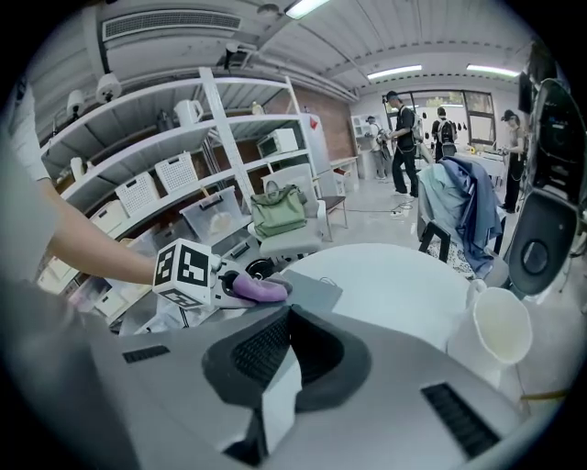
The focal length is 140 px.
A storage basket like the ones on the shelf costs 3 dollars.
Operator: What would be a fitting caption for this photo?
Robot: Wide-angle view of a busy workshop room
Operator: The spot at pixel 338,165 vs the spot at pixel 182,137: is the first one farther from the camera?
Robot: Yes
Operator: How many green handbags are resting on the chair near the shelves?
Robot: There is one green handbag on the chair.
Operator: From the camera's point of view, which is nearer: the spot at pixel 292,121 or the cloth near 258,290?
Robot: Going with the cloth near 258,290.
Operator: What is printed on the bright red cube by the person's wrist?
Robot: The cube is white, with black marker patterns.
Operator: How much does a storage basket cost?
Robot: A storage basket costs 3 dollars.
